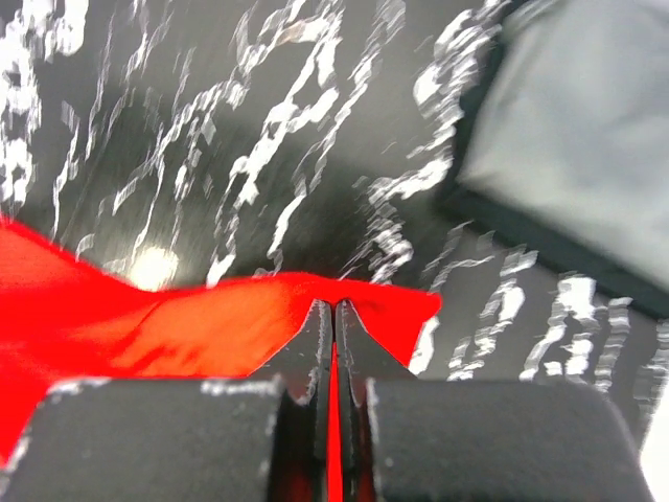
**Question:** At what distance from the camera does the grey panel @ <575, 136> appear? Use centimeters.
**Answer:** 28.6 cm

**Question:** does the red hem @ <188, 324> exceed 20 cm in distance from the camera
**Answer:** Yes

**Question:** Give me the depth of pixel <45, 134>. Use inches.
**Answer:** 13.3 in

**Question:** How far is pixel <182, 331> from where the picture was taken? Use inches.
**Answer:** 12.2 in

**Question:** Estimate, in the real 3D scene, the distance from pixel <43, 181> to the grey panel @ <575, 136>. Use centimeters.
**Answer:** 41.5 cm

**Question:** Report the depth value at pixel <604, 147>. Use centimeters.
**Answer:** 28.3 cm

